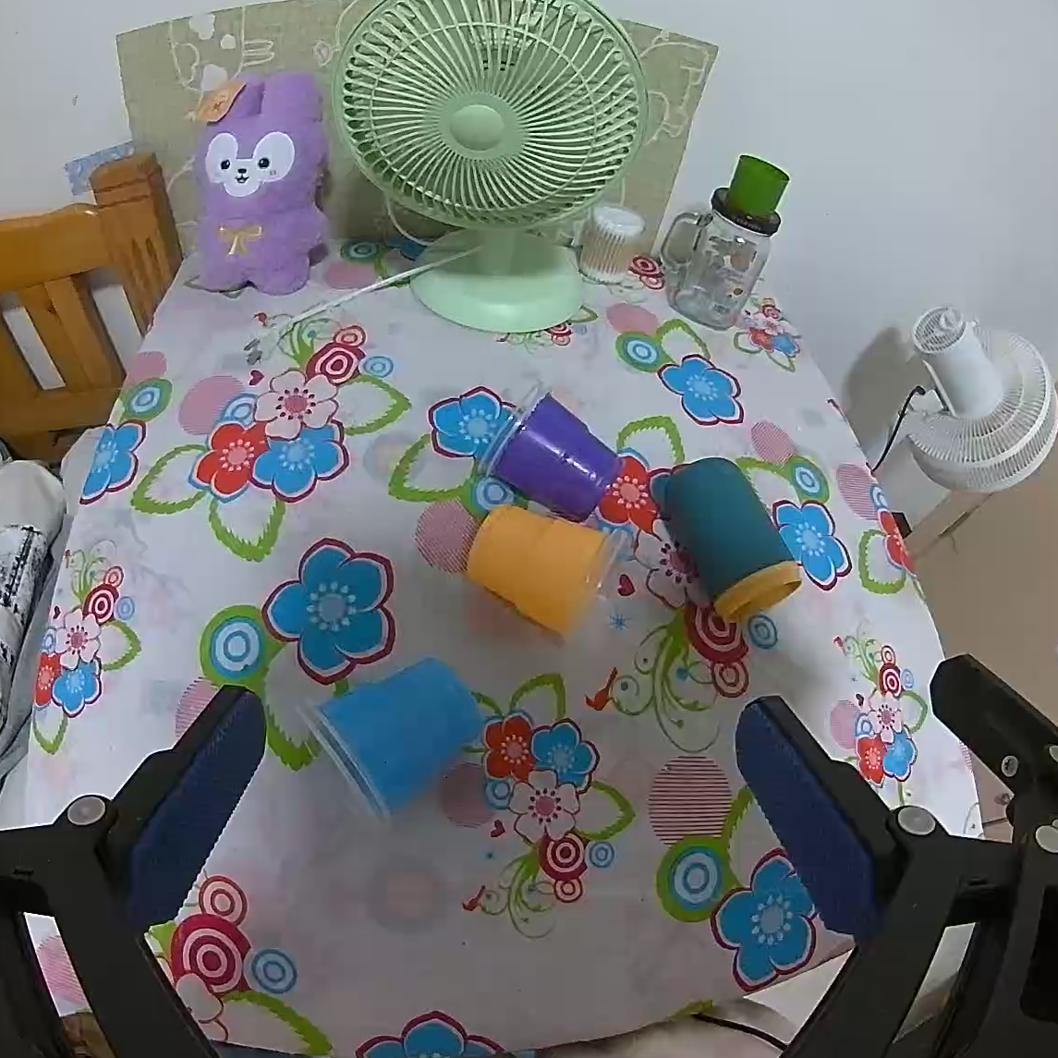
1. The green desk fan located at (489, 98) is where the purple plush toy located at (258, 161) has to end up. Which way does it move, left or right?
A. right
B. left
A.
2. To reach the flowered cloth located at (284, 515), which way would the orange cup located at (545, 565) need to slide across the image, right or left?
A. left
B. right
A.
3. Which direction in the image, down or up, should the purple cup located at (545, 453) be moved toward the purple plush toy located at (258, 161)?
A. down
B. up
B.
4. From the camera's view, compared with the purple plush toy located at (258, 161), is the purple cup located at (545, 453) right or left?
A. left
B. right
B.
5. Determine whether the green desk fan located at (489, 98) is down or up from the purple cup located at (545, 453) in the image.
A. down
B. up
B.
